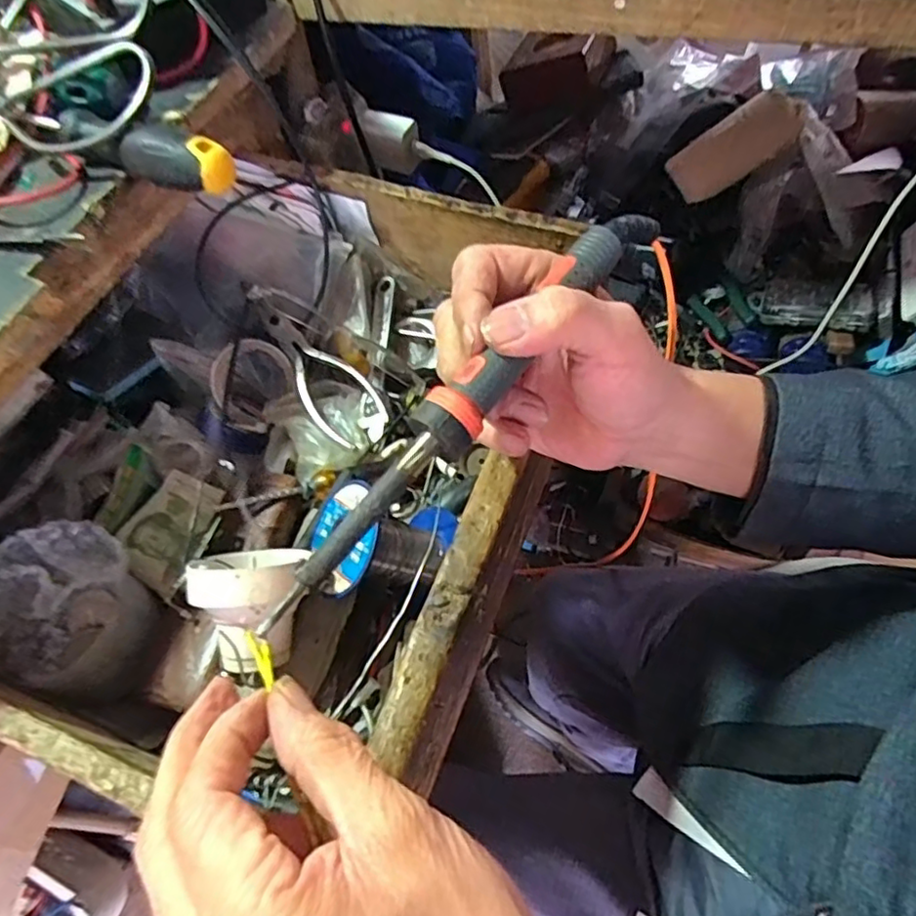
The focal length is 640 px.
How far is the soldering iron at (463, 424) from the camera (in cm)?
25.5
